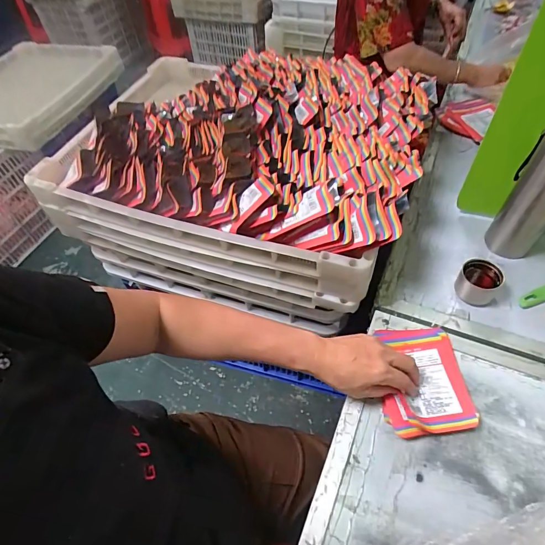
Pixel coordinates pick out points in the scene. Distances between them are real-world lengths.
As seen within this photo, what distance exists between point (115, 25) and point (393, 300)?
8.444ft

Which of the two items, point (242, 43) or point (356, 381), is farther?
point (242, 43)

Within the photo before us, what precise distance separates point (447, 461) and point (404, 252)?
0.35m

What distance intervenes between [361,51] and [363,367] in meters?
0.78

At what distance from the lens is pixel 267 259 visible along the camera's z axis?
1.944 feet

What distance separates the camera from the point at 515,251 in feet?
2.10

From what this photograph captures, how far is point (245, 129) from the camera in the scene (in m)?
0.65

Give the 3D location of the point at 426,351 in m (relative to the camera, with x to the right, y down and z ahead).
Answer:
(0.229, 0.117, 0.537)

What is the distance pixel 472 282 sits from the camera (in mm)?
577

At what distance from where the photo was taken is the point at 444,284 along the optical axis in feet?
2.02

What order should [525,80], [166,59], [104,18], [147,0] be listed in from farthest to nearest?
[104,18]
[147,0]
[166,59]
[525,80]

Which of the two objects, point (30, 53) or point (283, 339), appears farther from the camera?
point (30, 53)

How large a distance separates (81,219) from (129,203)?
0.15 m

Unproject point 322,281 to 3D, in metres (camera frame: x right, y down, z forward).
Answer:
(0.082, 0.014, 0.592)

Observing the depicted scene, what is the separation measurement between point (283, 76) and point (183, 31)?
1.70 m

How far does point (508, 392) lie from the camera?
51.1cm

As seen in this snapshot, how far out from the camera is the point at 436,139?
2.795ft

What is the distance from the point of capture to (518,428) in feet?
1.59

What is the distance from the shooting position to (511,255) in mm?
646

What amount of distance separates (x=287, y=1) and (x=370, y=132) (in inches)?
28.96

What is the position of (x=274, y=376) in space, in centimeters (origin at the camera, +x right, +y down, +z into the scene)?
(0.6, 33.5, 117.1)

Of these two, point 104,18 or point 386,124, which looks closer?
point 386,124

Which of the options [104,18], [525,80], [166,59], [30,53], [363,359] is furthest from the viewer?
[104,18]
